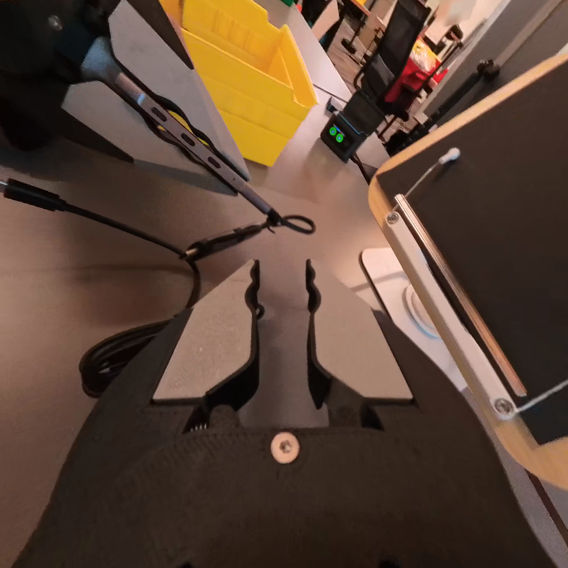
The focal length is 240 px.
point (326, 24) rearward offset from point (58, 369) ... 2977 millimetres
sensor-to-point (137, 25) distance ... 124 millimetres
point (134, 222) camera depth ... 213 millimetres
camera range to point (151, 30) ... 125 millimetres
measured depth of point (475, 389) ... 213 millimetres
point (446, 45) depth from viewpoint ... 3911 millimetres
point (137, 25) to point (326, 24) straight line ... 4477 millimetres
